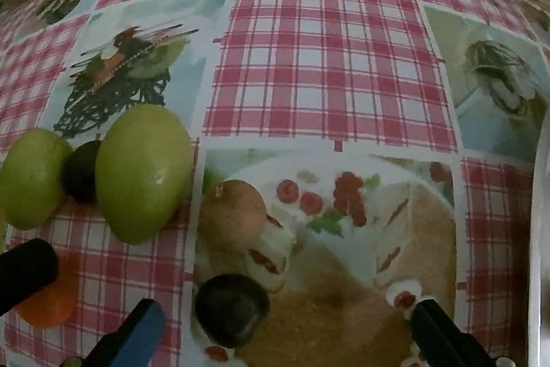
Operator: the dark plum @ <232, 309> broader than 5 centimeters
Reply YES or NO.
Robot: NO
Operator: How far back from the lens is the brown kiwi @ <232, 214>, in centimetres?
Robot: 10.0
